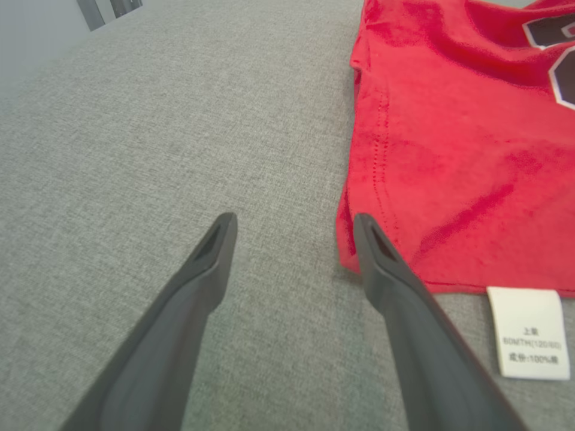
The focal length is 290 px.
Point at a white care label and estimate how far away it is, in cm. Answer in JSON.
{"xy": [533, 352], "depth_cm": 10.1}
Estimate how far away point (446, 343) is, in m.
0.060
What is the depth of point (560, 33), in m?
0.180
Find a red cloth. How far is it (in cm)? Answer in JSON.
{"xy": [509, 178], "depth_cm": 13.9}
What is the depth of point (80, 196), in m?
0.142
